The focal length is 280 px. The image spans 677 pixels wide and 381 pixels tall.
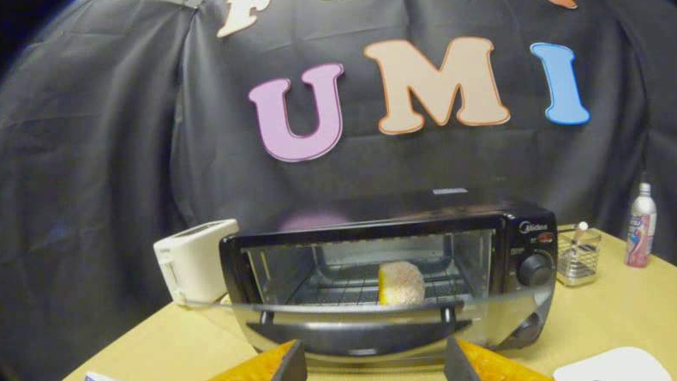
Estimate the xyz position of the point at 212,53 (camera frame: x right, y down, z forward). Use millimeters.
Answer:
(-493, -615, 867)

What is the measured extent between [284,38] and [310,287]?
0.85 meters

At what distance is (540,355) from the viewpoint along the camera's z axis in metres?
0.21

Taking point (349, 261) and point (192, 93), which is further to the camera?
point (192, 93)

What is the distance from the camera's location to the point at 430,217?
0.769 ft

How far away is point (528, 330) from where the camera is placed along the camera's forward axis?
0.20 meters

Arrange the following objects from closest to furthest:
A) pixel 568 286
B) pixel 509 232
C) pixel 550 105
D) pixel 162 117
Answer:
pixel 509 232 < pixel 568 286 < pixel 550 105 < pixel 162 117

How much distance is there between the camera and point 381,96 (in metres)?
0.70

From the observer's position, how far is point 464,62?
24.66 inches

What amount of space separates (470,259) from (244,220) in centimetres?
73.5

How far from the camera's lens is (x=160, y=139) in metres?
0.86

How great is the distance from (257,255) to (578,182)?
0.81 meters

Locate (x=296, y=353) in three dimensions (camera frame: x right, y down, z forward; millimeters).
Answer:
(-25, 93, 119)

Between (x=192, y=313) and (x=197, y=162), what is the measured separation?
0.59 metres

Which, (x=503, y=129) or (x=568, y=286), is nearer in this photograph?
(x=568, y=286)

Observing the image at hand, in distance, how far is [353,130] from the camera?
73.5 centimetres

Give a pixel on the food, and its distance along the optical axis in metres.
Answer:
(401, 284), 0.256 metres

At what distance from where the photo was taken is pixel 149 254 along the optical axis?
0.80 metres
